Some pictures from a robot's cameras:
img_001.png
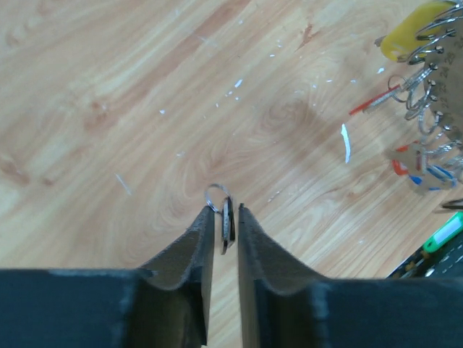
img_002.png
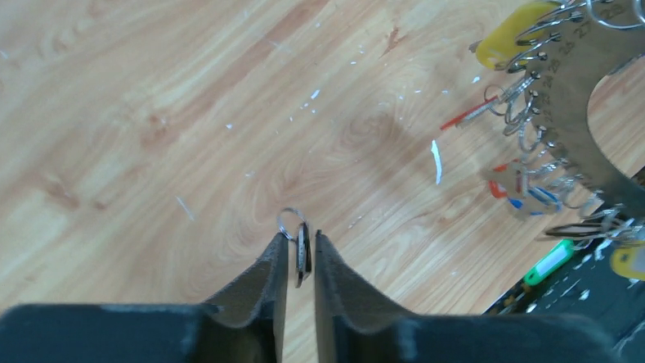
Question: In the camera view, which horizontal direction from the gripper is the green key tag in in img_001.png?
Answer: right

